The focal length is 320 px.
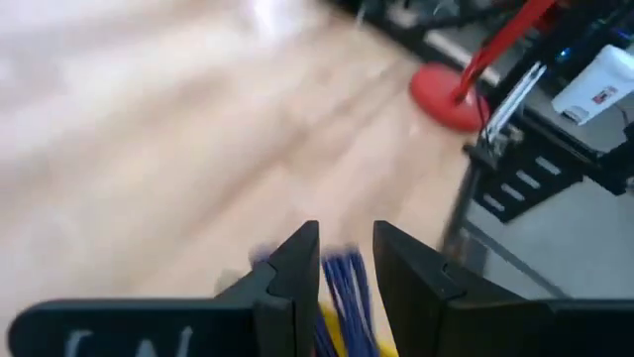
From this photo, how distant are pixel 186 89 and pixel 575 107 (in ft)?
12.948

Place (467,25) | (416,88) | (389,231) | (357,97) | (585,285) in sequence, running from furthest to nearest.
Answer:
(585,285) > (467,25) > (416,88) > (357,97) > (389,231)

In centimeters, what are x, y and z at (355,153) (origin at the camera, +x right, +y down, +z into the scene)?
(4.5, -3.6, 40.7)

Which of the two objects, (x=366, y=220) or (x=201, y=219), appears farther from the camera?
(x=366, y=220)

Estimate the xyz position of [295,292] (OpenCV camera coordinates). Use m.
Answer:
(-0.005, 0.022, 0.062)

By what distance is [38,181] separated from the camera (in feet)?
0.826

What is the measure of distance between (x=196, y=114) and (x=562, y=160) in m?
0.643

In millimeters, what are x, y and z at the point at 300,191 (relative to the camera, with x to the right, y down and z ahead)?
(-20, 11, 339)

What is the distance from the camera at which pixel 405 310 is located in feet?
0.253

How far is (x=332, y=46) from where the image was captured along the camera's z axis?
551 millimetres

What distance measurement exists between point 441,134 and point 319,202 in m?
0.272

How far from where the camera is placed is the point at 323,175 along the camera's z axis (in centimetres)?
36.5

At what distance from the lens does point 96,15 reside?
15.27 inches

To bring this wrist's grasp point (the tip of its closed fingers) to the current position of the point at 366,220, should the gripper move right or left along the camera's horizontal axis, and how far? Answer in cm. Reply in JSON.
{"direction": "right", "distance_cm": 4.0}

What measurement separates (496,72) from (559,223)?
70.82 inches

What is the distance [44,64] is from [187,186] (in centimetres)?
19.9

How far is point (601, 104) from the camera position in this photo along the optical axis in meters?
3.014

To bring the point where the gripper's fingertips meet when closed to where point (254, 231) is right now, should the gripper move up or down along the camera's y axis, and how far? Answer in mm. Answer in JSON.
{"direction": "down", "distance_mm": 27}

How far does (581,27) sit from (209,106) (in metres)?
0.557

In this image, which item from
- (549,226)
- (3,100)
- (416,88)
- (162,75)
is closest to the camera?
(3,100)

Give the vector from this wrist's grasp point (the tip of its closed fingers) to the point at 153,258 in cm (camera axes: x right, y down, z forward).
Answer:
(-14.0, 4.1, 14.0)

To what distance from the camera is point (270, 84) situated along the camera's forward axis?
0.428m

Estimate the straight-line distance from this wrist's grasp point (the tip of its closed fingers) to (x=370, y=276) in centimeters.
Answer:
21.5

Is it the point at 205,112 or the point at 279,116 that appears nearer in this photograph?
the point at 205,112

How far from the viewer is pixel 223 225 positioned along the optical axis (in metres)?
0.286

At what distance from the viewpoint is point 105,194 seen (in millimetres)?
265

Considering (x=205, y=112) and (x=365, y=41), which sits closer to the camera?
(x=205, y=112)
